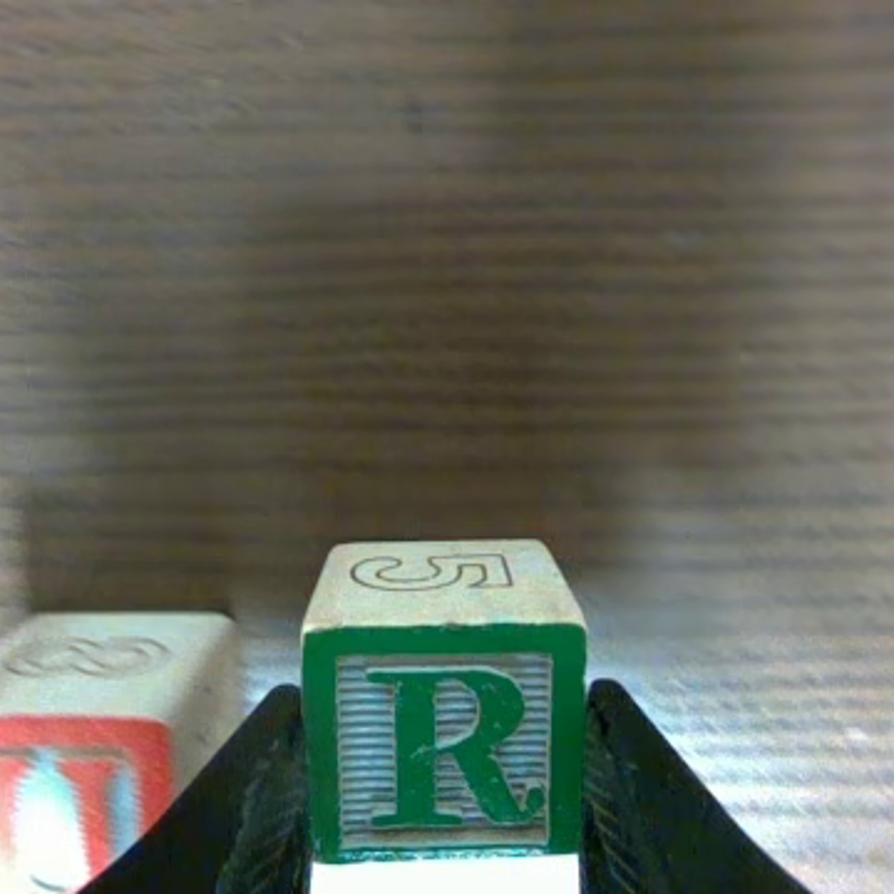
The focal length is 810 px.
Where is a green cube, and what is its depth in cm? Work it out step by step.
Location: (440, 632)
Endpoints: (304, 701), (582, 701)
Size in pixels = 582 − 304 = 278 px
Real size ≈ 2.8 cm
Distance = focal length × real size / size in pixels = 810 × 2.8 / 278 = 8.2 cm
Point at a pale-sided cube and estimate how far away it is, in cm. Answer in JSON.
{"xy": [55, 743], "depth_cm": 8.6}
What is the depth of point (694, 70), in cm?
10.3
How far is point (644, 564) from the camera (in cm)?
11.4
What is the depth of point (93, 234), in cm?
10.7
